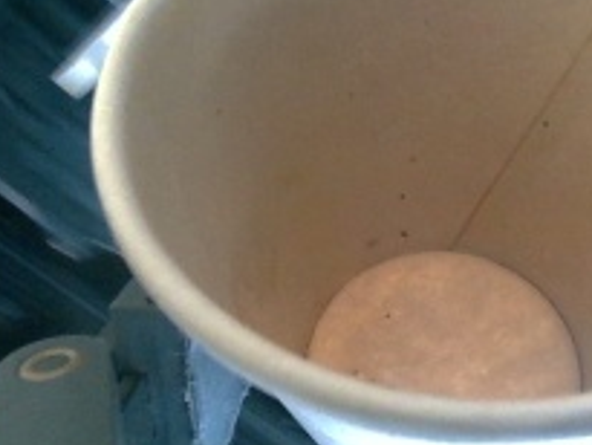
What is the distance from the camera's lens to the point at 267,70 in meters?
0.077

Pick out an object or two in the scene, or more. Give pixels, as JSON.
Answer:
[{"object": "paper cup", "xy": [480, 171]}]

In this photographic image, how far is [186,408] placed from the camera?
0.071m

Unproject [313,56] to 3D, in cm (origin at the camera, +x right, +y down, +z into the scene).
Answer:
(0.2, -2.1, 7.9)

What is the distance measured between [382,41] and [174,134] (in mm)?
31

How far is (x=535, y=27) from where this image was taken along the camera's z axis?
0.248 ft

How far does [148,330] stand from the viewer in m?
0.069

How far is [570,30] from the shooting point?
0.241 ft

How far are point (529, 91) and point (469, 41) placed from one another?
1.1 centimetres

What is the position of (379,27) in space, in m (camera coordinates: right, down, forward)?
(0.011, -0.025, 0.079)

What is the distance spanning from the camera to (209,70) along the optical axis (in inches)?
2.76

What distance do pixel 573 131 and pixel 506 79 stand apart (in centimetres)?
1.2

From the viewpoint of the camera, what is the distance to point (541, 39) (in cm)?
7.6

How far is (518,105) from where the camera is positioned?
3.35 inches
